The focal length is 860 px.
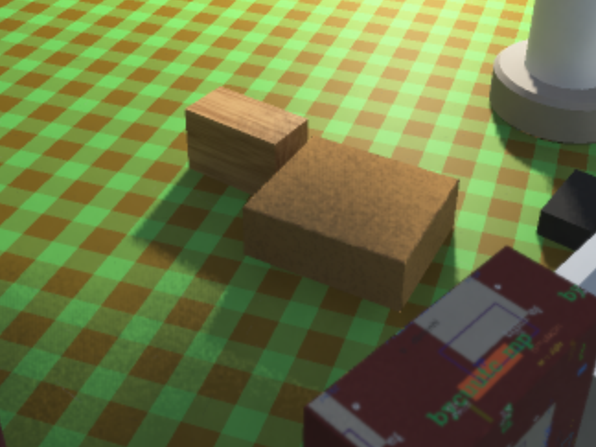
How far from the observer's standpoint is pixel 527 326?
9.42 inches

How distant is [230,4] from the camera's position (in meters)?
0.78

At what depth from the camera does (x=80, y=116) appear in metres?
0.63

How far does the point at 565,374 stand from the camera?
242mm

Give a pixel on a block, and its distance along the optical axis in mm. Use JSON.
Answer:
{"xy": [578, 210], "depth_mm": 515}
